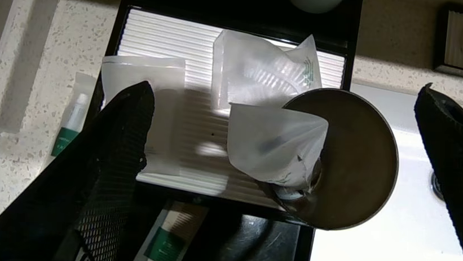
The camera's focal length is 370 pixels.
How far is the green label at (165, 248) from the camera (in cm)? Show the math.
True size ≈ 2.8 cm
Edges: (151, 240), (178, 255)
Size in pixels = √((178 − 151)² + (255 − 240)²) = 31 px
Depth = focal length × true size / size in pixels = 370 × 2.8 / 31 = 33.4 cm
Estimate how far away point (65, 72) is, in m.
0.37
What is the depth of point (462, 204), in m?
0.10
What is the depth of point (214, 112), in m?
0.31
